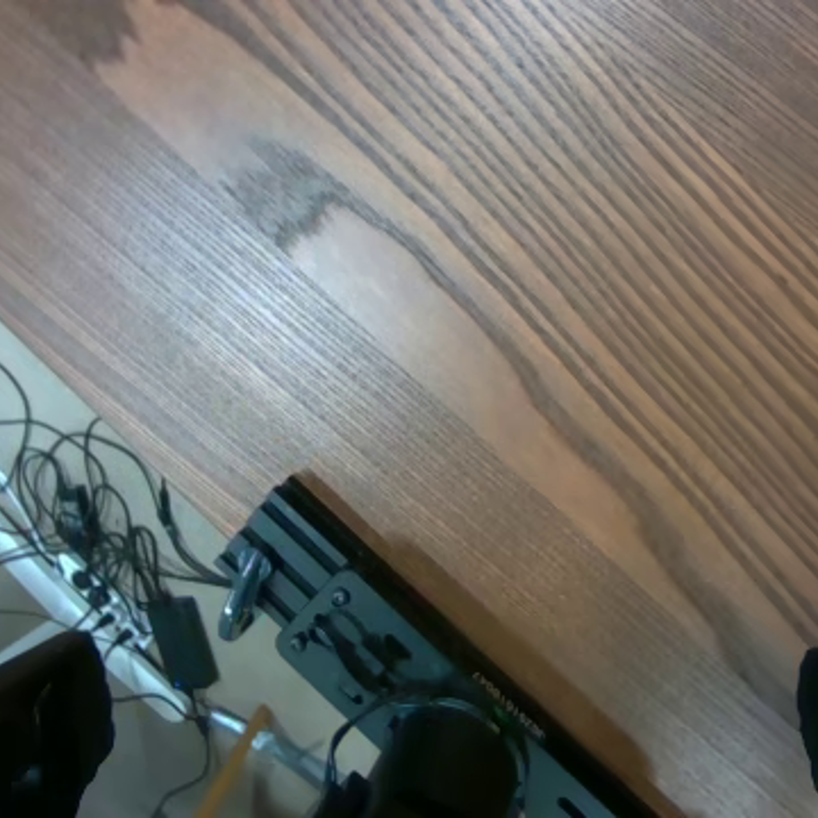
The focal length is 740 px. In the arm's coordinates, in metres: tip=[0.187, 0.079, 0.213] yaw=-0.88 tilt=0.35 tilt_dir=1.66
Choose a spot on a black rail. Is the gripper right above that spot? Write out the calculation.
Black rail: pixel (398, 660)
Spot straight below the gripper: (626, 363)
Offset right in the picture ≈ -0.095 m
Offset up in the picture ≈ -0.146 m
Picture right, in the arm's axes = (cos(yaw), sin(yaw)) = (cos(-0.88), sin(-0.88)) = (0.637, -0.771)
Picture up, in the arm's axes = (-sin(yaw), cos(yaw)) = (0.771, 0.637)
Move = offset right × picture right + offset up × picture up = -0.095 × (0.637, -0.771) + (-0.146) × (0.771, 0.637) = (-0.173, -0.020) m
Goal = tip + move = (0.187, 0.079) + (-0.173, -0.020) = (0.014, 0.059) m
Distance to move = √((-0.173)² + (-0.020)²) = 0.174 m
Lined up (within 0.02 m)? 0.174 ≥ 0.02, so no
